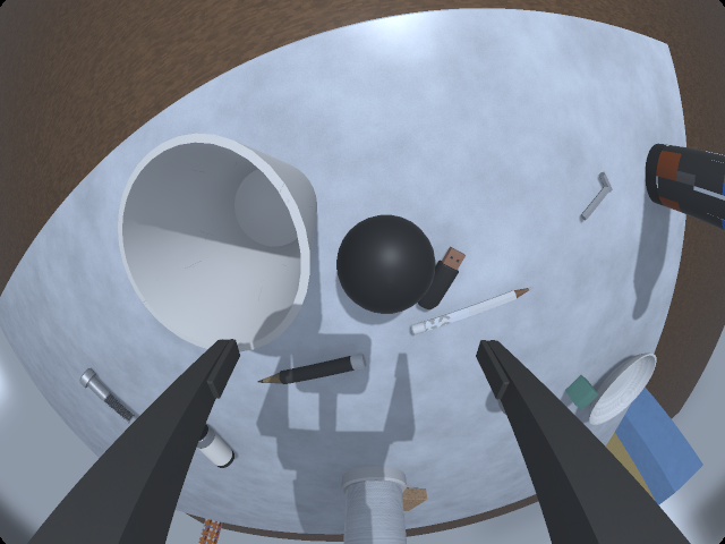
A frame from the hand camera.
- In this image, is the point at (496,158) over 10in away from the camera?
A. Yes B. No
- B
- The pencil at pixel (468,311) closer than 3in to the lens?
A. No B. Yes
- A
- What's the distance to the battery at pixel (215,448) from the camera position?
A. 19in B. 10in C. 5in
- B
